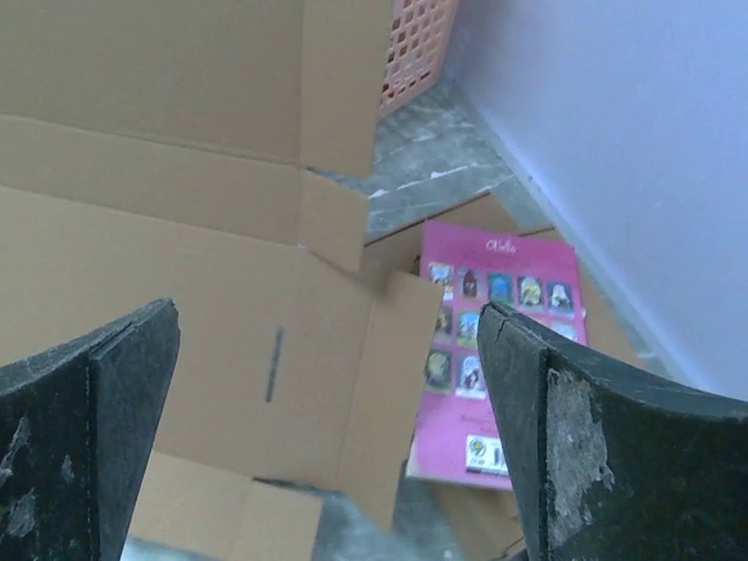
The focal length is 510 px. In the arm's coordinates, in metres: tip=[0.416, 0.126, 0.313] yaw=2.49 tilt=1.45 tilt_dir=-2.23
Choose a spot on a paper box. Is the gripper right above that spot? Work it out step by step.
Paper box: at (159, 91)
Spot straight below the gripper: (315, 467)
Offset right in the image ≈ -0.114 m
Offset up in the image ≈ 0.196 m
Image right, in the arm's axes = (cos(yaw), sin(yaw)) = (cos(2.49), sin(2.49)) = (-0.795, 0.606)
Image up, in the arm's axes = (-sin(yaw), cos(yaw)) = (-0.606, -0.795)
Move = offset right * image right + offset up * image up = -0.114 * (-0.795, 0.606) + 0.196 * (-0.606, -0.795) = (-0.028, -0.225) m
New position = tip + move = (0.416, 0.126) + (-0.028, -0.225) = (0.388, -0.099) m
Distance to move = sqrt((-0.028)^2 + (-0.225)^2) = 0.227 m
Lined up (within 0.02 m)? 0.227 >= 0.02, so no
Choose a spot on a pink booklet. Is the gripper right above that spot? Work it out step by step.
Pink booklet: at (481, 266)
Spot straight below the gripper: (315, 467)
Offset right in the image ≈ 0.125 m
Offset up in the image ≈ 0.141 m
Image right, in the arm's axes = (cos(yaw), sin(yaw)) = (cos(2.49), sin(2.49)) = (-0.795, 0.606)
Image up, in the arm's axes = (-sin(yaw), cos(yaw)) = (-0.606, -0.795)
Move = offset right * image right + offset up * image up = 0.125 * (-0.795, 0.606) + 0.141 * (-0.606, -0.795) = (-0.185, -0.036) m
New position = tip + move = (0.416, 0.126) + (-0.185, -0.036) = (0.231, 0.090) m
Distance to move = sqrt((-0.185)^2 + (-0.036)^2) = 0.188 m
Lined up (within 0.02 m)? 0.188 >= 0.02, so no
